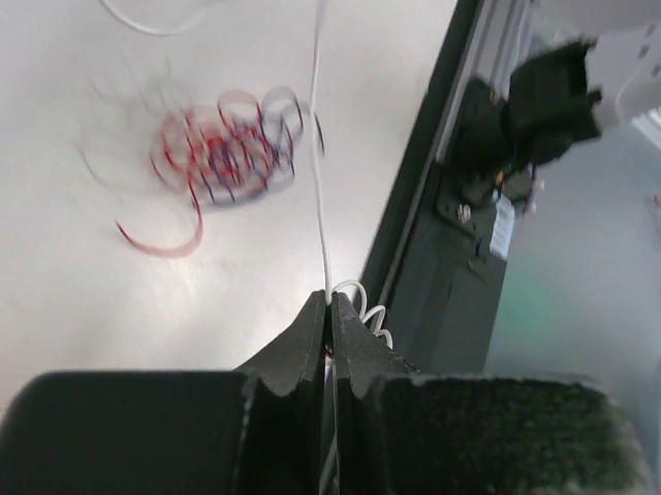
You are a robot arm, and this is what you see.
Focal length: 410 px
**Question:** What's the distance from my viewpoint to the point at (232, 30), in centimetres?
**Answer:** Approximately 36.0 centimetres.

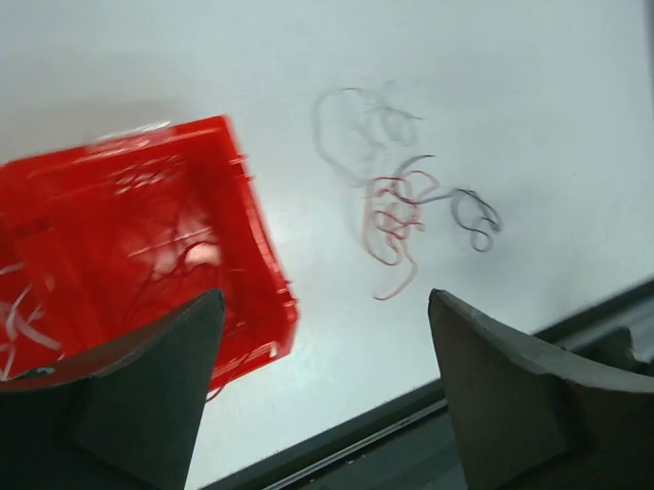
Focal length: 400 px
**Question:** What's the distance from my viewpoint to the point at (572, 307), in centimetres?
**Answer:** Approximately 52.4 centimetres.

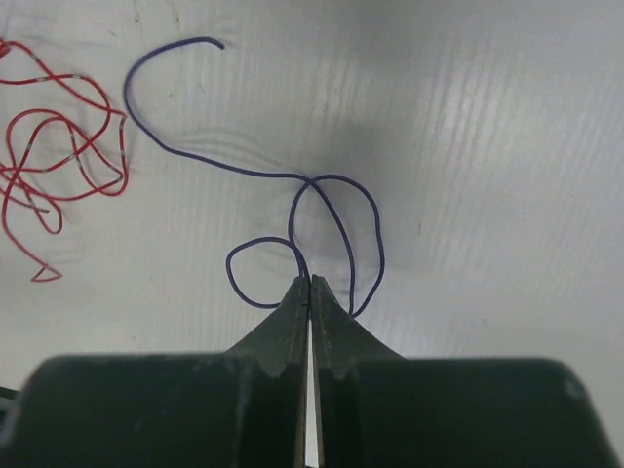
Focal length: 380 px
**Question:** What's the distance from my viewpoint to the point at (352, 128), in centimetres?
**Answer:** Approximately 15.2 centimetres.

